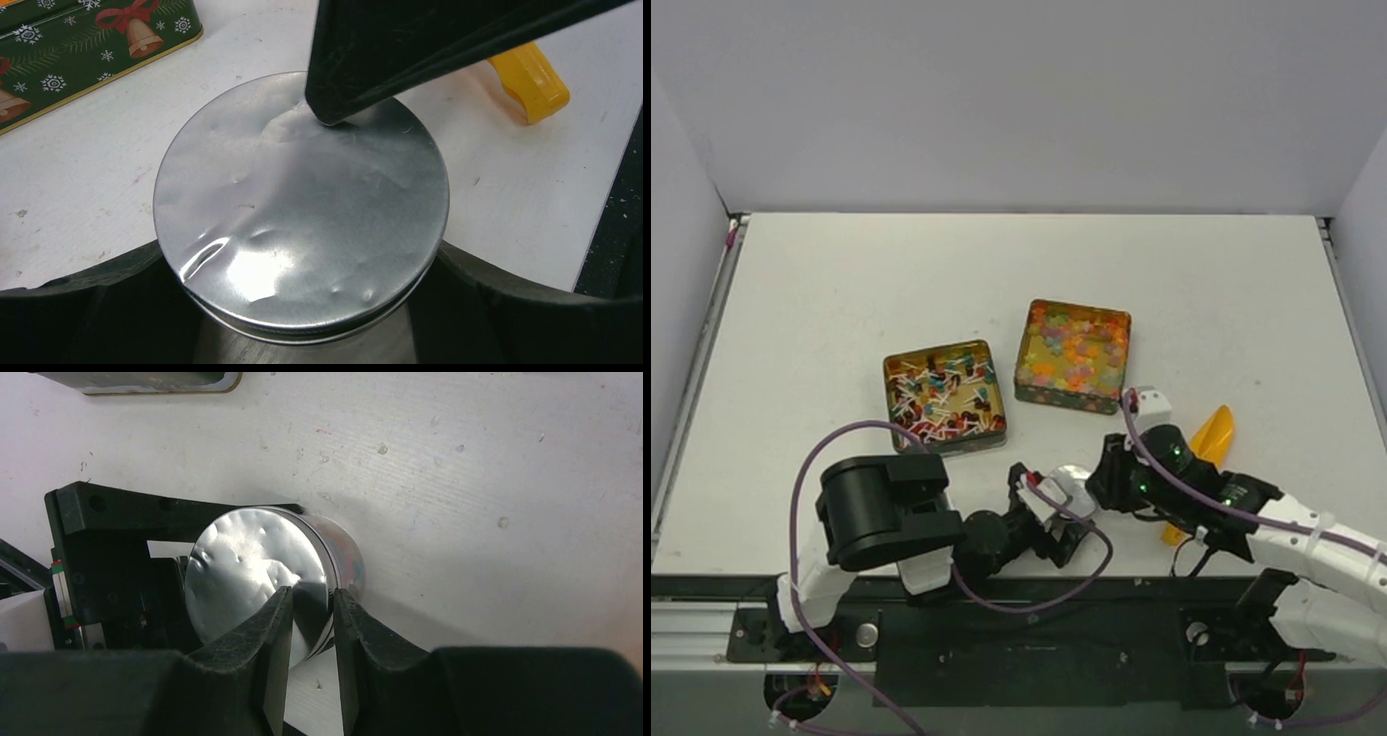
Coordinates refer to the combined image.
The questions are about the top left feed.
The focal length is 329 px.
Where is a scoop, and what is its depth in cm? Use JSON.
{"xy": [531, 80], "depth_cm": 17.0}
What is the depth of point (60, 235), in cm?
15.0
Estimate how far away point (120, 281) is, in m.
0.075
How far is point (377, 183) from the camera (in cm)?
8.8
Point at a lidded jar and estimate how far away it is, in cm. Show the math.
Location: (300, 204)
Endpoints: (160, 169), (436, 250)
Span in pixels = √((436 − 160)² + (250 − 169)²) = 288 px
Actual span ≈ 7.7 cm
Distance = focal length × actual span / span in pixels = 329 × 7.7 / 288 = 8.8 cm
